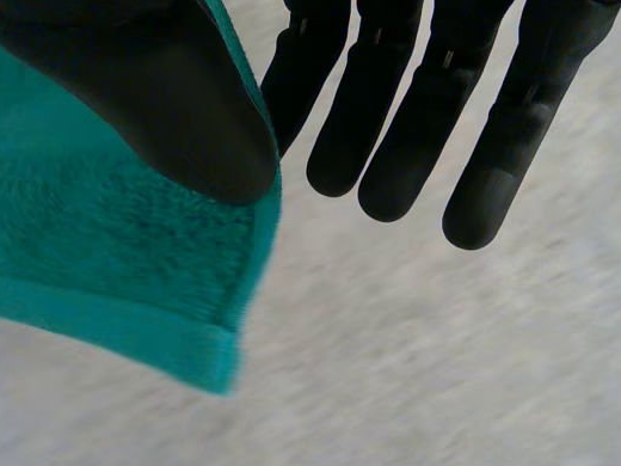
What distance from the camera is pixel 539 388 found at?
707mm

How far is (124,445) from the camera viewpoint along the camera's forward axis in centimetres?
58.2

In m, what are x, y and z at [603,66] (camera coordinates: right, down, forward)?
(0.432, -0.245, 0.672)

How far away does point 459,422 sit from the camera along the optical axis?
0.682 metres

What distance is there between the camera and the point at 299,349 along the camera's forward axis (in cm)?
61.8

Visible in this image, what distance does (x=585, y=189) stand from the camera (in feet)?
2.260

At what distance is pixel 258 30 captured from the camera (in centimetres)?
56.4

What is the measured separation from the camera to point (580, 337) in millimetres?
714

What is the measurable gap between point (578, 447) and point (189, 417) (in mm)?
611

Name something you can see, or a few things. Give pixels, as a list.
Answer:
- towel (93,251)

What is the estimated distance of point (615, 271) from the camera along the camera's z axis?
2.344ft

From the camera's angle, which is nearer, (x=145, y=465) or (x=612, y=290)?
(x=145, y=465)

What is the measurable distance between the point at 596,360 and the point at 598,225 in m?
0.216

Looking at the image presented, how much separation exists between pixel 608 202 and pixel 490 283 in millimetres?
231

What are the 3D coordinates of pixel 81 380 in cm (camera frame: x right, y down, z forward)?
(-27.1, 17.5, 56.4)

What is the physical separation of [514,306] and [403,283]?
0.183 meters

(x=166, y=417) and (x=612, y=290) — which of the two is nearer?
(x=166, y=417)
